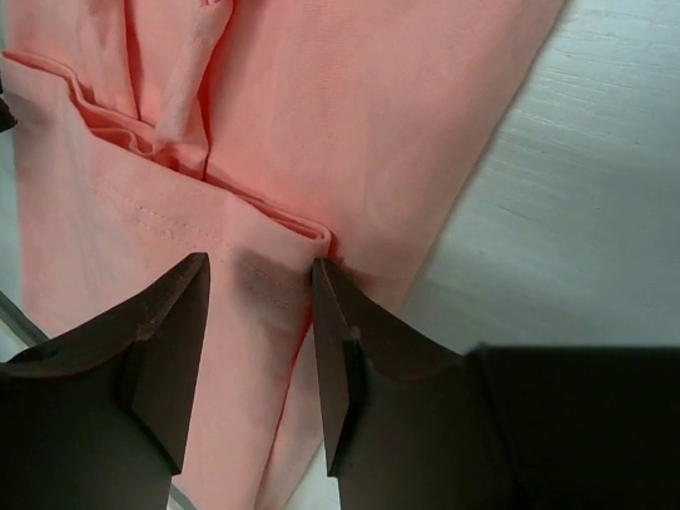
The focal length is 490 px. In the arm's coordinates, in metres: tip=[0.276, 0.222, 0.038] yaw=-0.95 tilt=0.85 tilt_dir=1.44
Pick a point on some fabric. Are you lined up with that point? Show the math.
Fabric: pixel (263, 89)
Where the gripper would land, going straight down: (281, 260)
Offset right in the picture ≈ -0.014 m
Offset up in the picture ≈ 0.052 m
Picture right, in the arm's axes = (cos(yaw), sin(yaw)) = (cos(-0.95), sin(-0.95)) = (0.582, -0.813)
Picture up, in the arm's axes = (-sin(yaw), cos(yaw)) = (0.813, 0.582)
Move = offset right * picture right + offset up * picture up = -0.014 * (0.582, -0.813) + 0.052 * (0.813, 0.582) = (0.034, 0.042) m
Goal = tip + move = (0.276, 0.222) + (0.034, 0.042) = (0.310, 0.264) m
Distance to move = sqrt(0.034^2 + 0.042^2) = 0.054 m
Lined up (within 0.02 m)? 0.054 >= 0.02, so no
